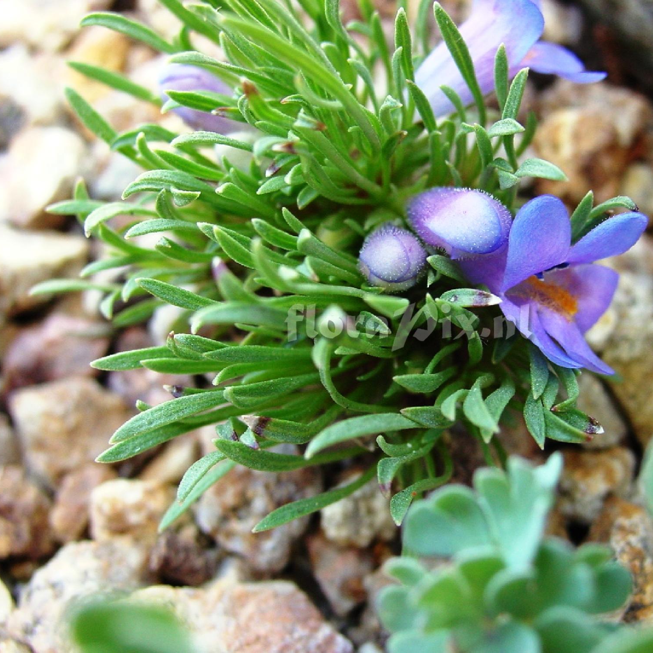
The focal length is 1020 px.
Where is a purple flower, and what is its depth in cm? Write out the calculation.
Location: (556, 278)
Endpoints: (549, 358), (561, 202)
Span in pixels = √((561 - 549)² + (358 - 202)²) = 156 px
True span ≈ 1.8 cm
Depth = focal length · true span / span in pixels = 1020 · 1.8 / 156 = 11.8 cm
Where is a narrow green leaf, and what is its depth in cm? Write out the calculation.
Location: (312, 503)
Endpoints: (253, 529), (376, 469)
Span in pixels = √((376 - 253)² + (529 - 469)²) = 137 px
True span ≈ 1.6 cm
Depth = focal length · true span / span in pixels = 1020 · 1.6 / 137 = 11.9 cm
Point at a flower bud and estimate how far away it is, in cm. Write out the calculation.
Location: (460, 221)
Endpoints: (408, 210), (509, 231)
Span in pixels = √((509 - 408)² + (231 - 210)²) = 103 px
True span ≈ 1.2 cm
Depth = focal length · true span / span in pixels = 1020 · 1.2 / 103 = 11.9 cm
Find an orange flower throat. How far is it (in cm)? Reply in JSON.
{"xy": [549, 295], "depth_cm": 12.4}
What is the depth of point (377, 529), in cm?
13.5
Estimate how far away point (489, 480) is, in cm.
8.9
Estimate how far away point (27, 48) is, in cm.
18.3
